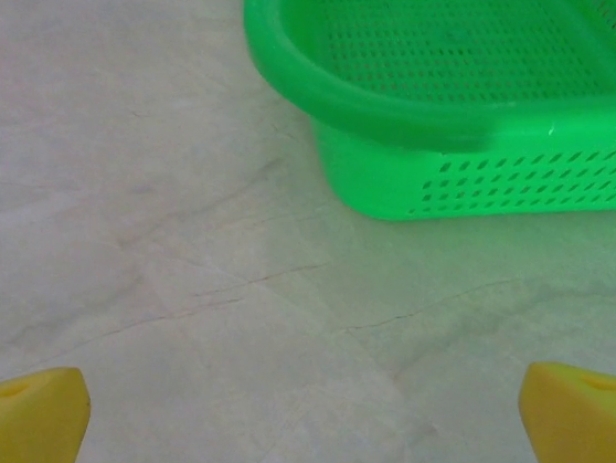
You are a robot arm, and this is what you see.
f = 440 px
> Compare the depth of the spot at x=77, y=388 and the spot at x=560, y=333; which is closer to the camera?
spot at x=77, y=388
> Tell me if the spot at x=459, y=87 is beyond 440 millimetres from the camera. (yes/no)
No.
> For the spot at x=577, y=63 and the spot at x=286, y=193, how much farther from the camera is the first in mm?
64
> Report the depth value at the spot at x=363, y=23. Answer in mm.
309
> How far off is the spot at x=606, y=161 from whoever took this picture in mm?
168
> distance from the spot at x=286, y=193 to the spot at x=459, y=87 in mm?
135
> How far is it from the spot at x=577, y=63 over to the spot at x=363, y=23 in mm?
146
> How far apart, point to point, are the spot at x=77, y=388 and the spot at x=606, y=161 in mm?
191
